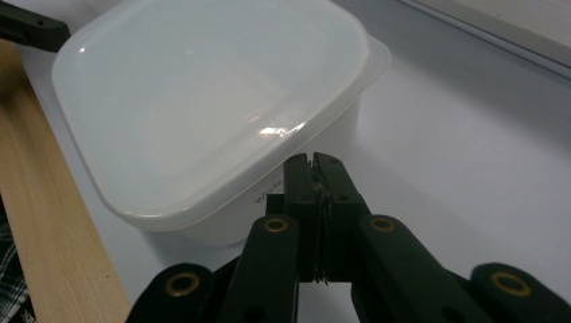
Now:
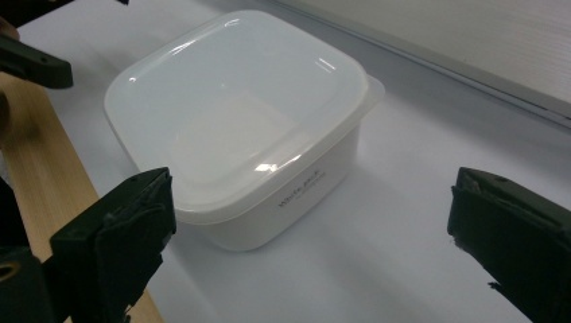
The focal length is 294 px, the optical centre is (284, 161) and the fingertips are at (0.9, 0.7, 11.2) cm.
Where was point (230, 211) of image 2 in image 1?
[191, 217]
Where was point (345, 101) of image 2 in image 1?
[339, 72]
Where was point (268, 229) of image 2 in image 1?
[248, 224]
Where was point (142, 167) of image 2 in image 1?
[93, 168]
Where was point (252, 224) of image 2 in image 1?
[227, 221]
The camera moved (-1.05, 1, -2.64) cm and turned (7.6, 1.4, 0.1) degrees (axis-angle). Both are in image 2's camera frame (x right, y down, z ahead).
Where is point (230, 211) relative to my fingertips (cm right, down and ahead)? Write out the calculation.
In image 1: (191, 217)
Lens distortion: small
With the camera's turn undone = (191, 217) rotated by (-7.6, -1.4, -0.1) degrees = (180, 260)
Parallax in x = 180 − 230 = -50 px
Pixels from centre = 180 − 284 = -104 px
Depth = (focal length × move right − pixels from centre × move ahead) ÷ parallax = (294 × (-1.05) − (-104) × (-2.64)) ÷ (-50) = (-308.7 − 274.56) ÷ (-50) = -583.26 ÷ (-50) = 11.7 cm
Right of the camera = (x − centre x) × depth ÷ focal length = (230 − 284) × 11.7 ÷ 294 = -2.1 cm
Down from the camera = (y − centre y) × depth ÷ focal length = (211 − 161) × 11.7 ÷ 294 = 2.0 cm
Offset = (right, down, depth) − fingertips = (-2.1, 2.0, 11.7) − (0.9, 0.7, 11.2) = (-3.0, 1.3, 0.5) cm
If I closed now, would that point be between the fingertips? maybe
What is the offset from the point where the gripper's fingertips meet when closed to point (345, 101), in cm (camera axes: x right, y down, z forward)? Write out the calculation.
In image 1: (339, 72)
Lens distortion: small
With the camera's turn undone = (339, 72) rotated by (-7.6, -1.4, -0.1) degrees = (330, 113)
Parallax in x = 330 − 345 = -15 px
Pixels from centre = 330 − 284 = 46 px
Depth = (focal length × move right − pixels from centre × move ahead) ÷ parallax = (294 × (-1.05) − 46 × (-2.64)) ÷ (-15) = (-308.7 − (-121.44)) ÷ (-15) = -187.26 ÷ (-15) = 12.5 cm
Right of the camera = (x − centre x) × depth ÷ focal length = (345 − 284) × 12.5 ÷ 294 = 2.6 cm
Down from the camera = (y − centre y) × depth ÷ focal length = (101 − 161) × 12.5 ÷ 294 = -2.6 cm
Offset = (right, down, depth) − fingertips = (2.6, -2.6, 12.5) − (0.9, 0.7, 11.2) = (1.7, -3.3, 1.3) cm
If I closed now, would that point be between the fingertips? no
